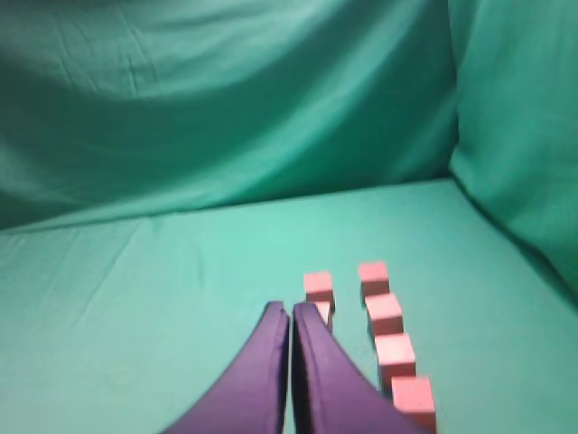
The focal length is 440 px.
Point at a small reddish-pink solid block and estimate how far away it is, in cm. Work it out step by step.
Pixel: (384, 309)
Edge pixels: (369, 317), (402, 312)
Apparent size = sqrt((402 - 369)^2 + (317 - 312)^2) = 33 px
Real size: about 3.0 cm
Distance from the camera = focal length * real size / apparent size = 440 * 3.0 / 33 = 40.0 cm
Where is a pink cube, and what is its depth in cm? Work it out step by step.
Pixel: (374, 275)
Edge pixels: (361, 280), (388, 276)
Apparent size = sqrt((388 - 361)^2 + (280 - 276)^2) = 27 px
Real size: about 2.9 cm
Distance from the camera = focal length * real size / apparent size = 440 * 2.9 / 27 = 47.3 cm
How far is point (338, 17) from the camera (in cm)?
61.8
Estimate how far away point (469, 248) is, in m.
0.514
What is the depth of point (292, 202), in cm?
69.5
